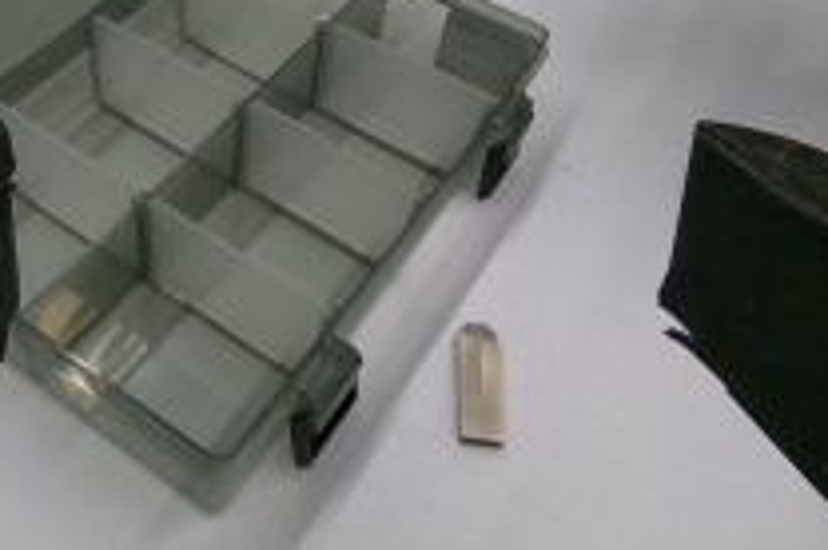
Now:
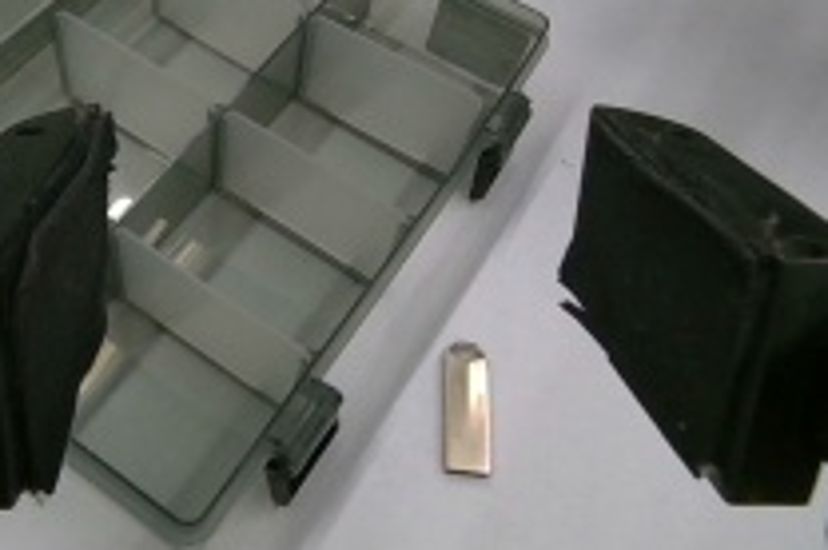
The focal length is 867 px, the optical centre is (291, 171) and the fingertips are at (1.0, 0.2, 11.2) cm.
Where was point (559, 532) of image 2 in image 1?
[575, 500]
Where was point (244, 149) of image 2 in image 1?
[266, 141]
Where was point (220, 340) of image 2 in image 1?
[242, 317]
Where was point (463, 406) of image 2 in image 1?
[477, 381]
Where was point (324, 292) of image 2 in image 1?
[340, 276]
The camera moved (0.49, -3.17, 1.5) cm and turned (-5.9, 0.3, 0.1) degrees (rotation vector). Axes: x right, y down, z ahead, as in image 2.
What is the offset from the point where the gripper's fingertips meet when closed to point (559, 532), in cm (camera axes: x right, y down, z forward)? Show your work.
Same point in image 1: (575, 500)
Lens distortion: small
Corrected for the turn = (575, 500) rotated by (5.9, -0.3, -0.1) degrees = (561, 400)
Shift in y = 400 - 532 = -132 px
Pixels from centre = 400 - 171 = 229 px
Depth = (focal length · move down - pixels from centre · move ahead) / shift = (867 · (-3.17) - 229 · 1.5) / (-132) = (-2748.39 - 343.5) / (-132) = -3091.89 / (-132) = 23.4 cm
Right of the camera = (x - centre x) · depth / focal length = (559 - 291) · 23.4 / 867 = 7.2 cm
Down from the camera = (y - centre y) · depth / focal length = (532 - 171) · 23.4 / 867 = 9.7 cm
From the fingertips = (right, down, depth) - fingertips = (7.2, 9.7, 23.4) - (1.0, 0.2, 11.2) = (6.2, 9.5, 12.2) cm
Between the fingers? no
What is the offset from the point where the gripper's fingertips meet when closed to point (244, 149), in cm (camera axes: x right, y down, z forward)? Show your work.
Same point in image 1: (266, 141)
Lens distortion: small
Corrected for the turn = (266, 141) rotated by (5.9, -0.3, -0.1) degrees = (261, 51)
Shift in y = 51 - 149 = -98 px
Pixels from centre = 51 - 171 = -120 px
Depth = (focal length · move down - pixels from centre · move ahead) / shift = (867 · (-3.17) - (-120) · 1.5) / (-98) = (-2748.39 - (-180)) / (-98) = -2568.39 / (-98) = 26.2 cm
Right of the camera = (x - centre x) · depth / focal length = (244 - 291) · 26.2 / 867 = -1.4 cm
Down from the camera = (y - centre y) · depth / focal length = (149 - 171) · 26.2 / 867 = -0.7 cm
From the fingertips = (right, down, depth) - fingertips = (-1.4, -0.7, 26.2) - (1.0, 0.2, 11.2) = (-2.4, -0.9, 15.0) cm
Between the fingers? no
